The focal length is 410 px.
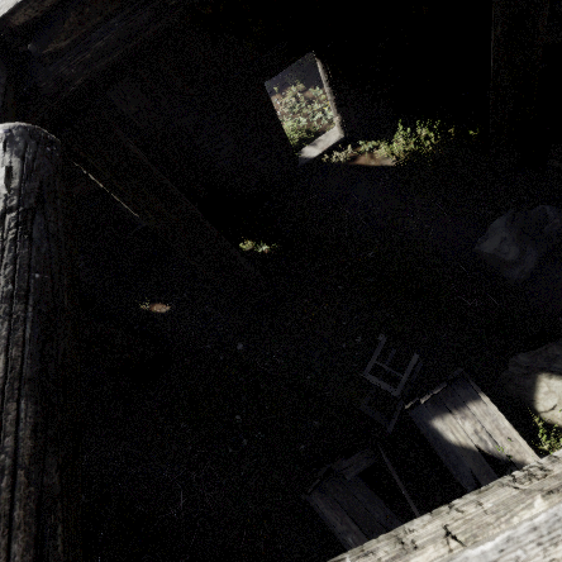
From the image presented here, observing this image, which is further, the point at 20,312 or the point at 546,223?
the point at 546,223

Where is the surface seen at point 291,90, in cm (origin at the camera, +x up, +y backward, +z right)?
(500, -1013, 29)

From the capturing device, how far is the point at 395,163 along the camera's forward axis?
764 cm

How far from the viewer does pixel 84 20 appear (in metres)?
2.89

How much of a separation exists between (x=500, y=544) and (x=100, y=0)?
368cm

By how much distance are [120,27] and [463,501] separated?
3.57 meters

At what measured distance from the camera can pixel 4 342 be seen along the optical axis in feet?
4.17

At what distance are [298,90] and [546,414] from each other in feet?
28.4

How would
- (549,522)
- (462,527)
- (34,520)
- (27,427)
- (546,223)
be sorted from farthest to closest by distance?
1. (546,223)
2. (27,427)
3. (34,520)
4. (462,527)
5. (549,522)

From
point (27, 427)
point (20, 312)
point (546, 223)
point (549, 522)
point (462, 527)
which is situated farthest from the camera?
point (546, 223)

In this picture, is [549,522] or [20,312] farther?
[20,312]

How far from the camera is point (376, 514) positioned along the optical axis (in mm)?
5447

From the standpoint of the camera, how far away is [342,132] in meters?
8.35

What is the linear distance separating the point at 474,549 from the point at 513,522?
41 centimetres

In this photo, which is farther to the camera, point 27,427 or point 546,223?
point 546,223

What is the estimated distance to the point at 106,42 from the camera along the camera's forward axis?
3.01 meters

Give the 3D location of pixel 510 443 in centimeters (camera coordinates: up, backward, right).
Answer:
(-191, -500, 276)

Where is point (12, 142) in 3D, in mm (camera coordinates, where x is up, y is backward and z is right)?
(653, -1846, -1247)

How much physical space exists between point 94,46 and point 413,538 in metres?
3.61

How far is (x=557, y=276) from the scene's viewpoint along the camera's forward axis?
5838mm

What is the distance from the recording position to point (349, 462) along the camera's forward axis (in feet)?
18.7

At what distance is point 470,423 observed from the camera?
17.2ft

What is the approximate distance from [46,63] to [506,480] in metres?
3.79
